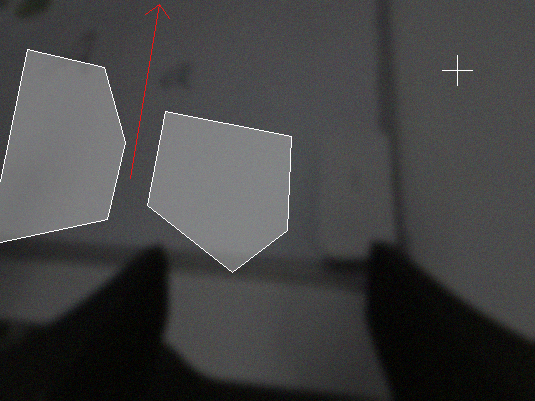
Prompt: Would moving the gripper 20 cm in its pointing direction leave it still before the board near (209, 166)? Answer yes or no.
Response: Yes.

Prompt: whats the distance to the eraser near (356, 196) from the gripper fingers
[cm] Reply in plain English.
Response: Around 23.9 cm to the eraser near (356, 196).

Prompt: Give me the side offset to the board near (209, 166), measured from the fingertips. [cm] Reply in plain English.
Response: 5.3 cm to the left to line up with the board near (209, 166).

